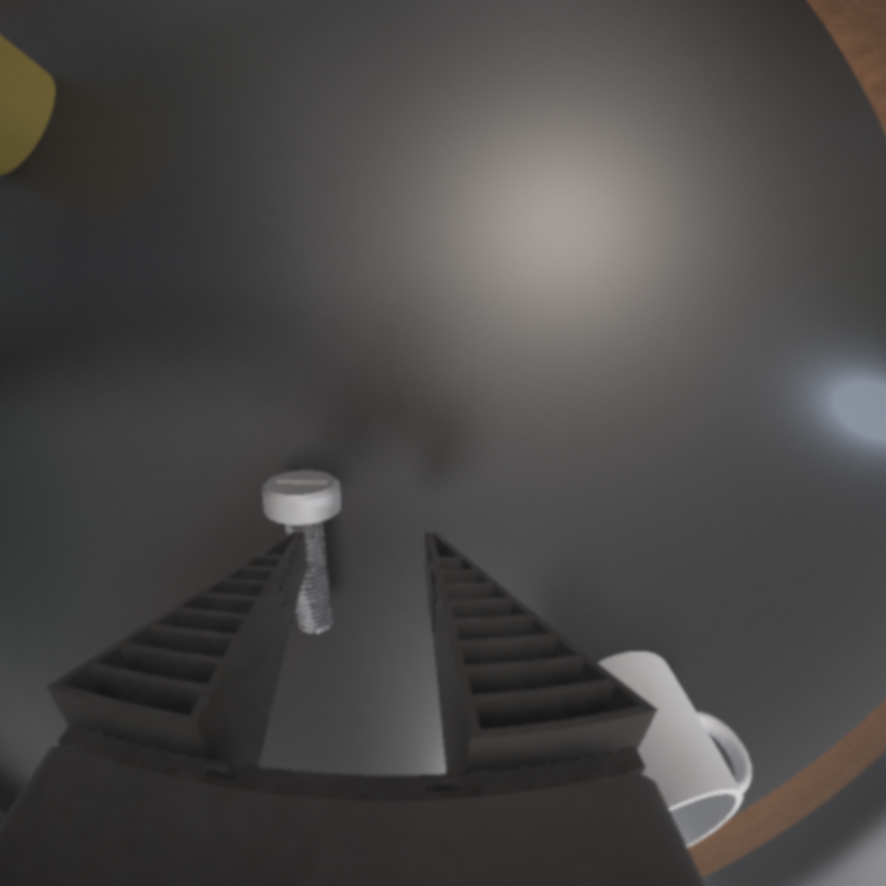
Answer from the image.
I need the distance from the fingertips to the point at [873, 399]. Use cm. Answer: 29.7 centimeters.
The point at [518, 429]: still ahead of the fingertips after they advance 2 centimeters in the direction they face? Answer: Yes.
If the jaws kept going straight ahead, would they pass within 5 centimeters of the bolt? Answer: Yes.
In end-effector terms, how much left/right and up/down until the tool tip points at the point at [518, 429]? Use cm. Answer: Right: 6.0 centimeters, up: 3.3 centimeters.
